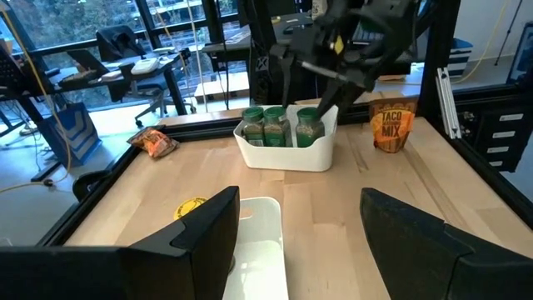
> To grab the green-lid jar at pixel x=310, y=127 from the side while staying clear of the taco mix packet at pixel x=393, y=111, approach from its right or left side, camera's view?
left
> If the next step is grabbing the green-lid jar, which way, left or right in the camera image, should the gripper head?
right
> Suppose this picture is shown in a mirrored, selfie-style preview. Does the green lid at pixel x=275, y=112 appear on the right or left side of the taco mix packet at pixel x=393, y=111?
right
